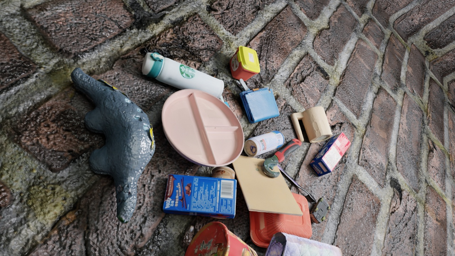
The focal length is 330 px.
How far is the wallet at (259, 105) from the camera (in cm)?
103.6
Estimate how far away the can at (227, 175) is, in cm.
78.8
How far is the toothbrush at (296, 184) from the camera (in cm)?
98.5
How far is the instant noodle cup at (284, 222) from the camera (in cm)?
85.4
